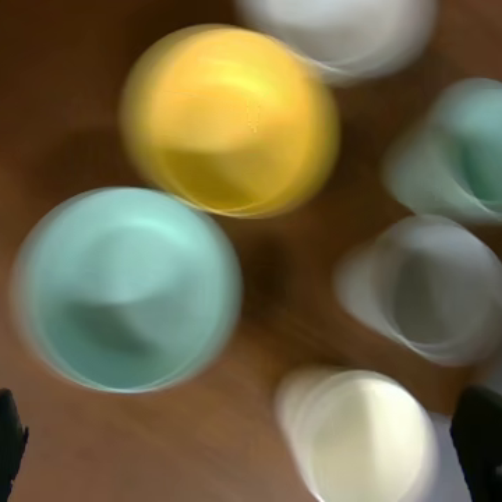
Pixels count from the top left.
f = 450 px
Operator: The teal cup near (127, 287): left or right of the hand?
Robot: left
Operator: Robot, how far forward along the gripper's pointing direction is the teal cup near (127, 287) from your fingertips (metres)?
Robot: 0.197 m
